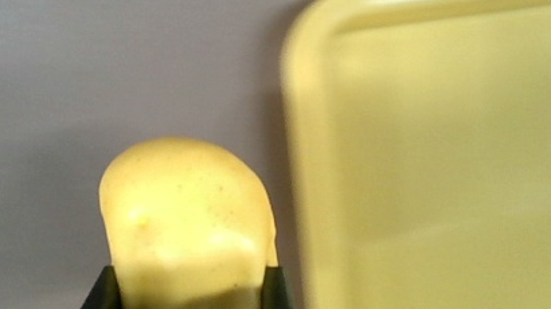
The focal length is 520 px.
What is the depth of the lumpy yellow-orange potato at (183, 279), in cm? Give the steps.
True size ≈ 4.1 cm
Opposite edges: (120, 287), (264, 269)
Size in the image = √((264 - 120)² + (287 - 269)²) = 145 px
Distance from the camera = focal length · true size / size in the image = 520 · 4.1 / 145 = 14.7 cm
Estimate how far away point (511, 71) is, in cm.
27.3
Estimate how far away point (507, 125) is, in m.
0.28
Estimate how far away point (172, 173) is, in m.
0.15
